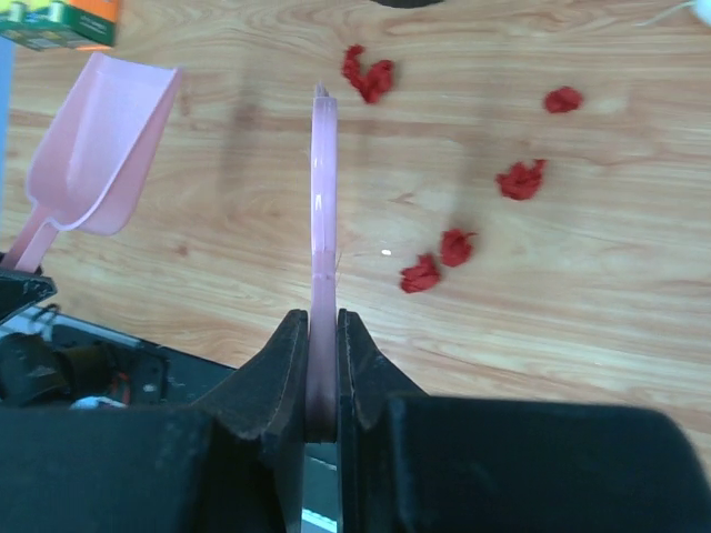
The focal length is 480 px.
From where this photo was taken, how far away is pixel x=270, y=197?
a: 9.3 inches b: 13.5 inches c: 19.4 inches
c
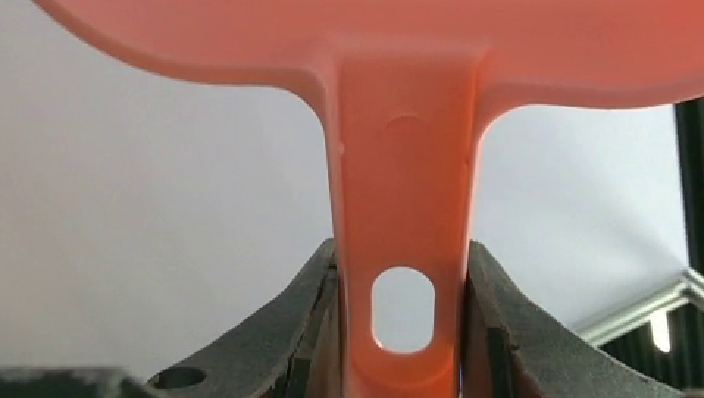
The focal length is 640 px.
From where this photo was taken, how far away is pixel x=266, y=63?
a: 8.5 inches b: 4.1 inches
b
